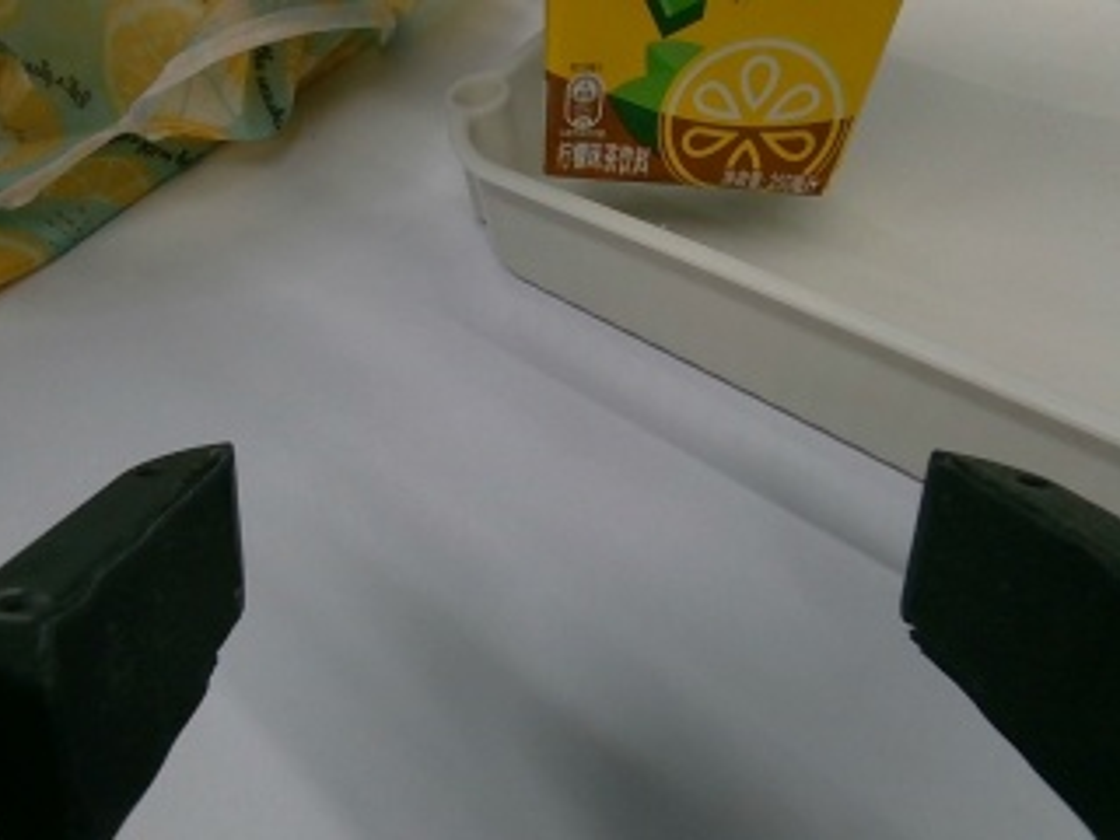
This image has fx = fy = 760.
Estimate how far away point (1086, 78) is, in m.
0.208
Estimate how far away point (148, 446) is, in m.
0.192
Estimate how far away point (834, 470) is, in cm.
15.6
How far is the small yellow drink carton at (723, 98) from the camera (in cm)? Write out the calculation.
Physical size ≈ 6.3 cm
Edge pixels: (547, 98), (862, 98)
Size in the image = 862 − 547 = 315 px
Distance = focal length × physical size / size in the image = 760 × 6.3 / 315 = 15.2 cm
